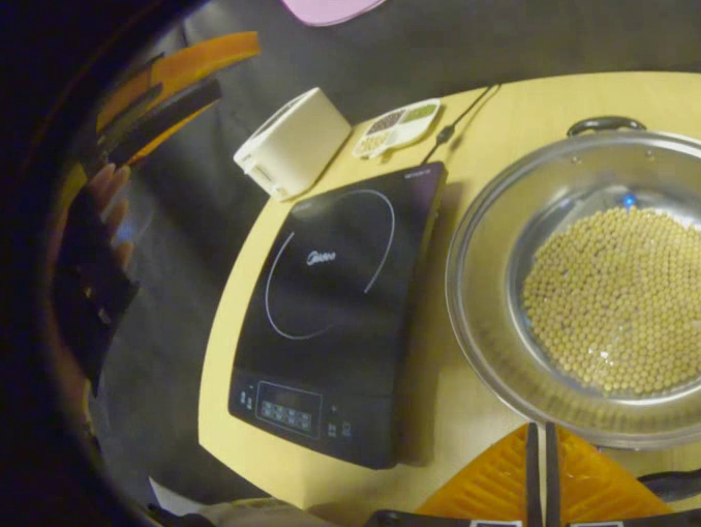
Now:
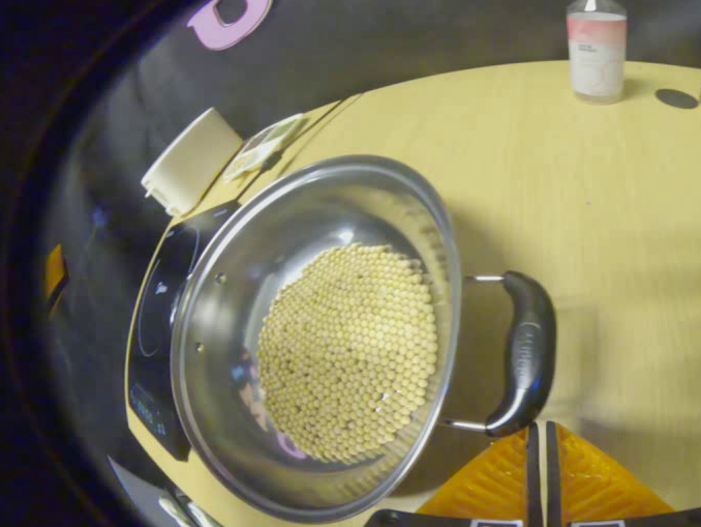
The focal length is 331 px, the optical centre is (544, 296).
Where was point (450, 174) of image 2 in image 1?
hidden
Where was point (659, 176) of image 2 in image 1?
out of view
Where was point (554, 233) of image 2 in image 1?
out of view
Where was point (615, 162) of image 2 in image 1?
out of view
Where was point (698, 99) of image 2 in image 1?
out of view
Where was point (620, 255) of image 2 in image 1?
out of view
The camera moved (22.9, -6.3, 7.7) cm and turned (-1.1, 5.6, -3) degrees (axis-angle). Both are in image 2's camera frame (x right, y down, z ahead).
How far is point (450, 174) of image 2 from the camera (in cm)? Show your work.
Same point in image 1: hidden, so can't triangulate
Depth by eye ~ 29.4 cm
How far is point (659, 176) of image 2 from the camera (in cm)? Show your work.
Same point in image 1: out of view, so can't triangulate
Depth by eye ~ 27.3 cm
